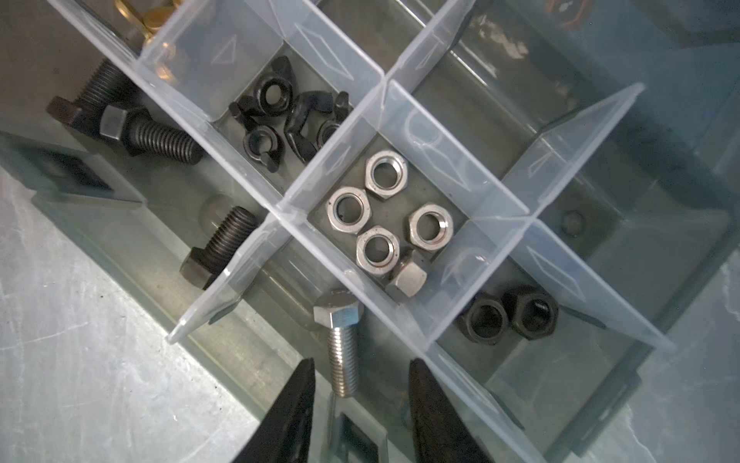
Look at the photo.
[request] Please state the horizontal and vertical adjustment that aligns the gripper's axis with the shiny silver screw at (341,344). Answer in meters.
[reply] The gripper should go 0.009m to the left and 0.023m down.
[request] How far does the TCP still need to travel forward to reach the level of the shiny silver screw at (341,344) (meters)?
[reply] Around 0.031m to go.
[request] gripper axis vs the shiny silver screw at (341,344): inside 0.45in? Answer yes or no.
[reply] no
